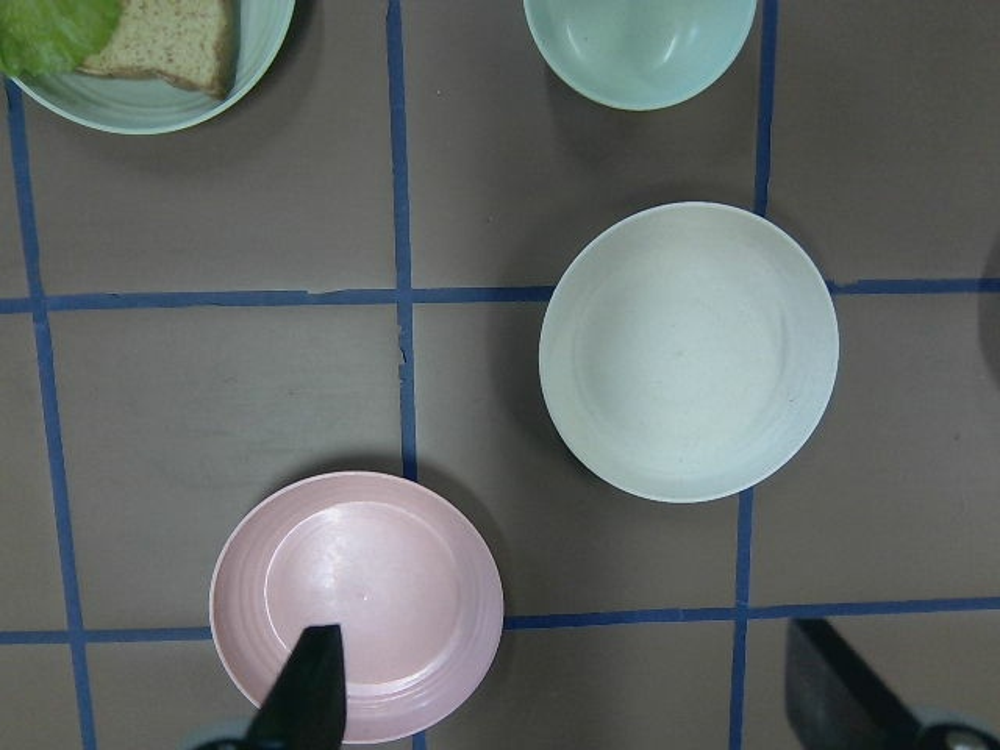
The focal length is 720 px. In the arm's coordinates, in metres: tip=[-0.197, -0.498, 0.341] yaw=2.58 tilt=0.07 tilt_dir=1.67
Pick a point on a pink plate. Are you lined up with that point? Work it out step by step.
Pink plate: at (363, 550)
Where the gripper would land: (501, 379)
Gap right in the image ≈ -0.102 m
Gap up in the image ≈ -0.125 m
Image right, in the arm's axes = (cos(yaw), sin(yaw)) = (cos(2.58), sin(2.58)) = (-0.846, 0.533)
Image up, in the arm's axes = (-sin(yaw), cos(yaw)) = (-0.533, -0.846)
Move = gap right * image right + gap up * image up = -0.102 * (-0.846, 0.533) + (-0.125) * (-0.533, -0.846) = (0.153, 0.051) m
New position = tip + move = (-0.197, -0.498) + (0.153, 0.051) = (-0.044, -0.447) m
Length of the move = sqrt(0.153^2 + 0.051^2) = 0.161 m
Lined up (within 0.02 m)? 0.161 >= 0.02, so no
